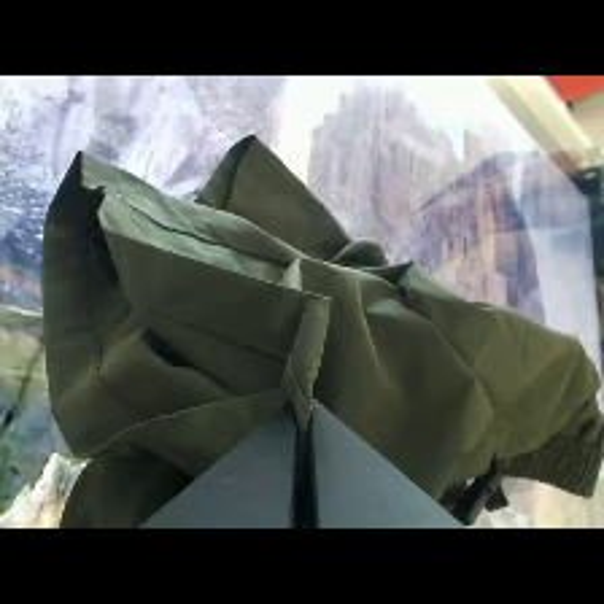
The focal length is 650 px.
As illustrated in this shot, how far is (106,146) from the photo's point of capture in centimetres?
39.5

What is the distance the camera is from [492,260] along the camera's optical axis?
0.77 meters

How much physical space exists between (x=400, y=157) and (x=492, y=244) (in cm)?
19.1

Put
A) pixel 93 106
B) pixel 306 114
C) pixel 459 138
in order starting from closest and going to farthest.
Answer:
1. pixel 93 106
2. pixel 306 114
3. pixel 459 138

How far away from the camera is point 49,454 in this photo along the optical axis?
330 mm

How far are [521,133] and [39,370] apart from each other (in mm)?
827

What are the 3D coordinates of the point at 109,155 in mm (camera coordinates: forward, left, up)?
(394, 105, 96)

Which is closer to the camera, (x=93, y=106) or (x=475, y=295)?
(x=93, y=106)

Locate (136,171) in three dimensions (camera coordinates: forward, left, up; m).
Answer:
(0.405, 0.091, 0.089)

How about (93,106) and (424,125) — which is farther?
(424,125)

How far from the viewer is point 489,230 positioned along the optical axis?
2.582 feet

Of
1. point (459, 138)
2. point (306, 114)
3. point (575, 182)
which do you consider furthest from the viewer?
point (575, 182)

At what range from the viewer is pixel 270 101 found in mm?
526

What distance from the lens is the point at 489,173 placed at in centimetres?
82.9

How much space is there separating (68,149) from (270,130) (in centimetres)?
18.9

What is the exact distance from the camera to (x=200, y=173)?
44.9cm

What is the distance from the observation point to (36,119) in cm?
36.4

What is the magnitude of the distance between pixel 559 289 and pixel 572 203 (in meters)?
0.21

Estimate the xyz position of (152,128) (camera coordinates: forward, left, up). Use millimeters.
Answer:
(425, 85, 121)

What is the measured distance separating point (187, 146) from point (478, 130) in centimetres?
51.4

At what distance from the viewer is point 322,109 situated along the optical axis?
1.902 ft

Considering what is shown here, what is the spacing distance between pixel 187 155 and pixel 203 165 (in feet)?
0.05

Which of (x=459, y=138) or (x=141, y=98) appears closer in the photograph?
(x=141, y=98)
